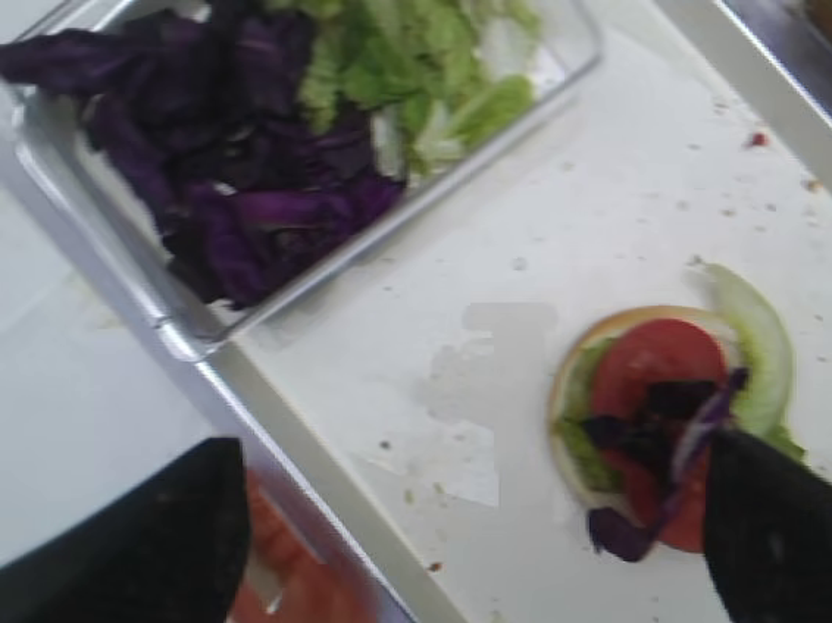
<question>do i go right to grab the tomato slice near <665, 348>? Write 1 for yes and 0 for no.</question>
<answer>1</answer>
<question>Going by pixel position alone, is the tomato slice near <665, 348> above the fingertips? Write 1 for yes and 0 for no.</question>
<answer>1</answer>
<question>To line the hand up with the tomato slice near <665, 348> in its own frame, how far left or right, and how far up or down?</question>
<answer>7.4 cm to the right; 4.0 cm down</answer>
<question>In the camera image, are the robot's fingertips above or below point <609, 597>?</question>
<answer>above</answer>
